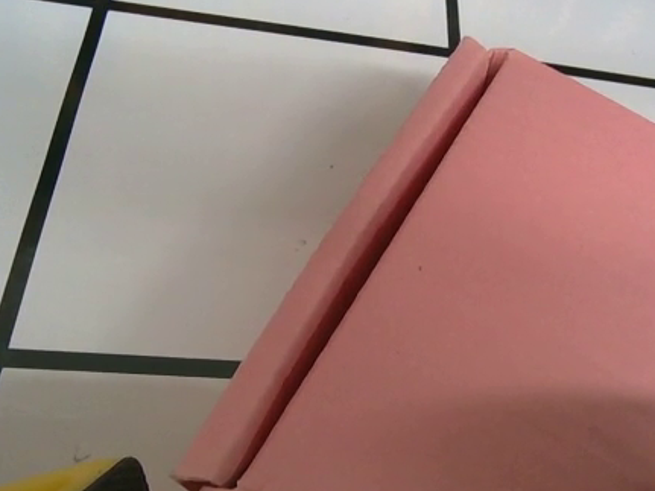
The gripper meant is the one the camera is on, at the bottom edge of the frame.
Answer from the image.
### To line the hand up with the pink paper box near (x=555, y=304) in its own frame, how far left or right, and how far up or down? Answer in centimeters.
right: 2.5cm, up: 2.0cm

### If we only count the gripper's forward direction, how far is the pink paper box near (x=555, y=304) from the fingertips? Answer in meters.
approximately 0.023m

